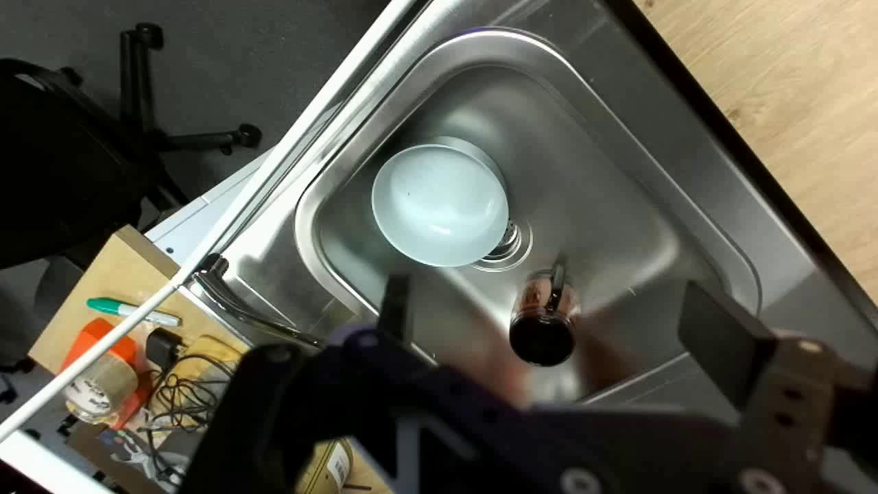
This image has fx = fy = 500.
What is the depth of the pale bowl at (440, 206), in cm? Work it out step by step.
Actual size ≈ 17.1 cm
Opposite edges: (423, 144), (457, 266)
Size in pixels = √((457 − 423)² + (266 − 144)²) = 127 px
Distance = focal length × actual size / size in pixels = 500 × 17.1 / 127 = 67.3 cm
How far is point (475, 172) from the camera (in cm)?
67.3
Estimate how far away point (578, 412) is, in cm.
9.6
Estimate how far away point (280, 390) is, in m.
0.097
